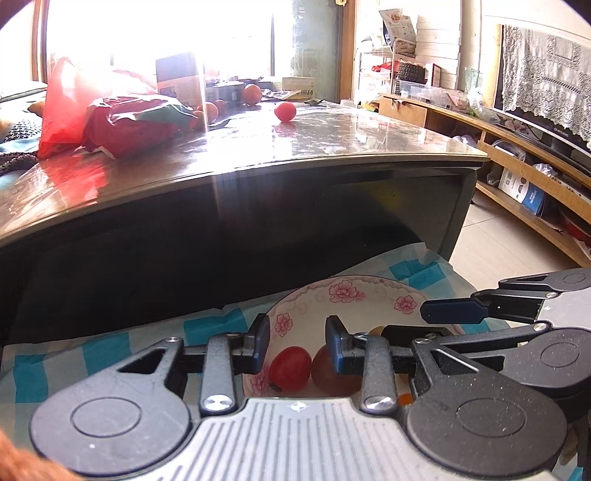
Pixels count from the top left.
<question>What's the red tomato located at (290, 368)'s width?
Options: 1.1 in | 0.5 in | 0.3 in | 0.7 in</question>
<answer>1.1 in</answer>
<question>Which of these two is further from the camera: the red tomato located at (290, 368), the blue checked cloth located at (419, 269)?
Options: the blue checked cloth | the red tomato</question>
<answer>the blue checked cloth</answer>
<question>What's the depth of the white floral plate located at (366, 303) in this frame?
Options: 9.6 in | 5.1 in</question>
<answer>9.6 in</answer>
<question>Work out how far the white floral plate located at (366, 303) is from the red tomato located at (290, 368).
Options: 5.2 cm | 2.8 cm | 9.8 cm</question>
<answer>9.8 cm</answer>
